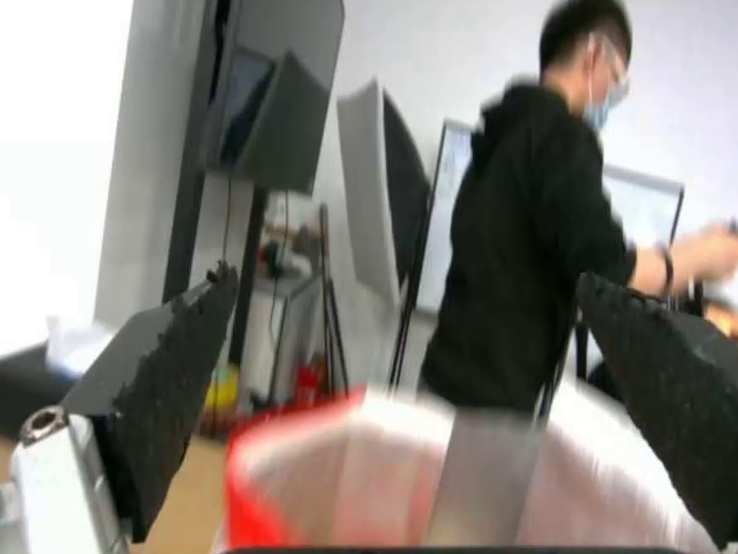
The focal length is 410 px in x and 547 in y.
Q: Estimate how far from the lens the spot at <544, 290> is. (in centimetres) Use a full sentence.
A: From where the picture was taken, the spot at <544, 290> is about 92.6 centimetres away.
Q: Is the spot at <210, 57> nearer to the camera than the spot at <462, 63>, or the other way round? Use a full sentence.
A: Between the spot at <462, 63> and the spot at <210, 57>, the one closer to the camera is the spot at <210, 57>.
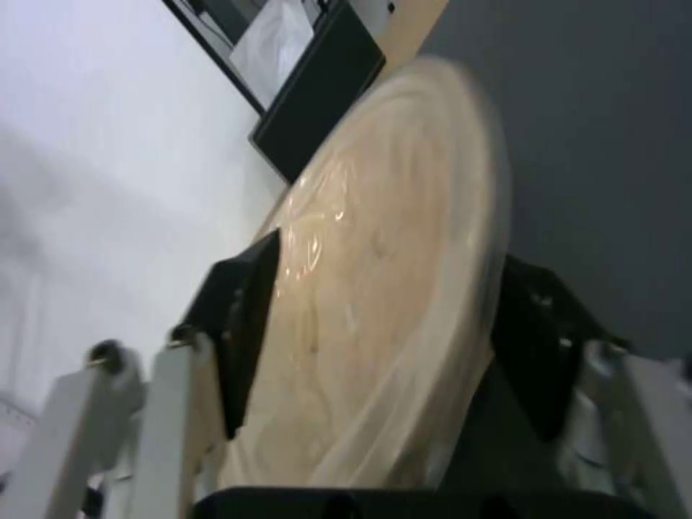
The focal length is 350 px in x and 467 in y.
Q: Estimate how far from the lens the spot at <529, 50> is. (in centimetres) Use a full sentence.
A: From where the picture was taken, the spot at <529, 50> is about 22.9 centimetres away.
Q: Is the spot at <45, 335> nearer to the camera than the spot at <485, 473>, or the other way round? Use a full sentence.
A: Between the spot at <485, 473> and the spot at <45, 335>, the one closer to the camera is the spot at <485, 473>.
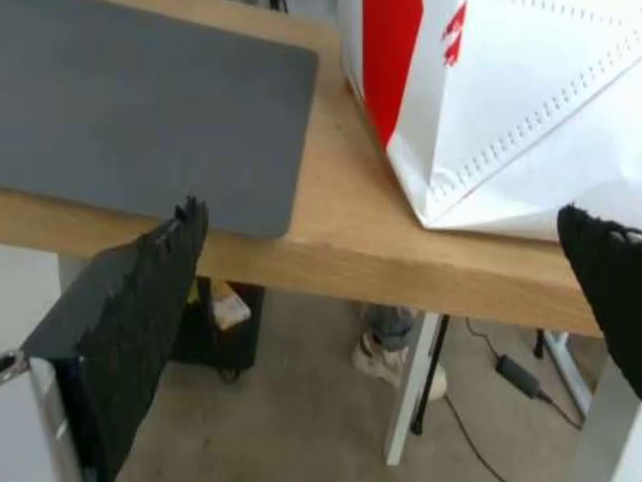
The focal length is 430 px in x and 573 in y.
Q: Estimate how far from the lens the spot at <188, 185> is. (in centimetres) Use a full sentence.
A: From where the picture was taken, the spot at <188, 185> is about 21.4 centimetres away.
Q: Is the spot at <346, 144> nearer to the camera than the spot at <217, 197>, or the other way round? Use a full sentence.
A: Between the spot at <217, 197> and the spot at <346, 144>, the one closer to the camera is the spot at <217, 197>.
